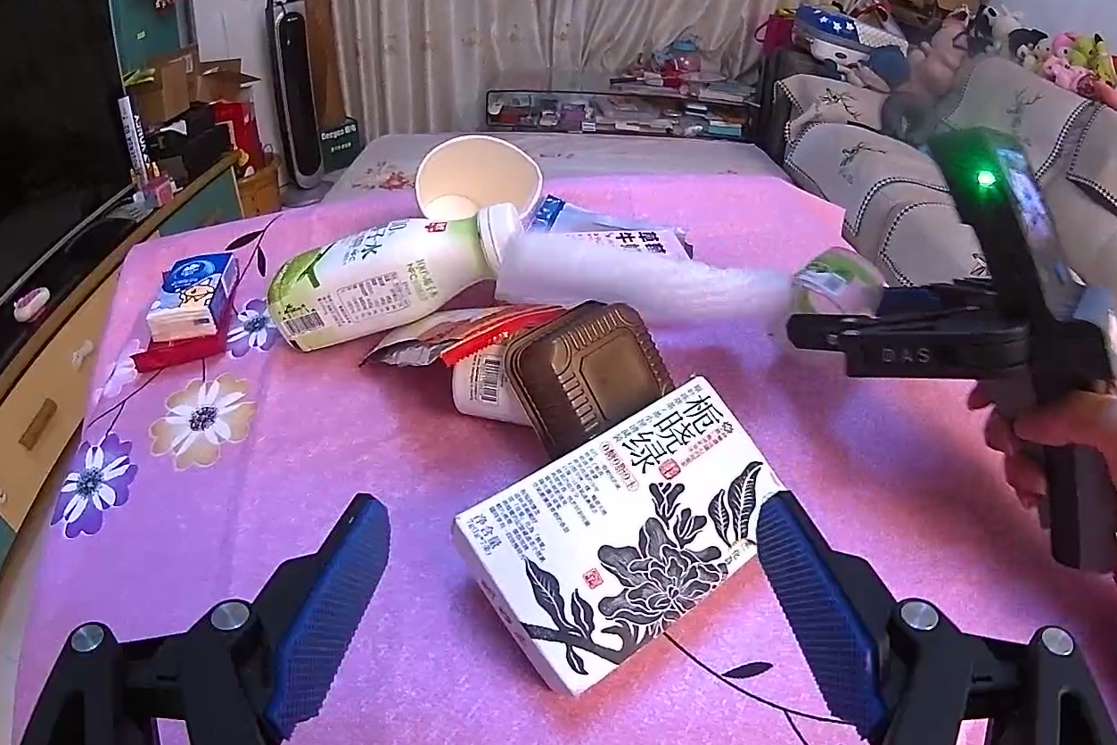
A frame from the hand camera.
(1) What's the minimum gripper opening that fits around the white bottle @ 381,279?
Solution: 5.4 centimeters.
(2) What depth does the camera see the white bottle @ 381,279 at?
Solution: 27.2 centimeters.
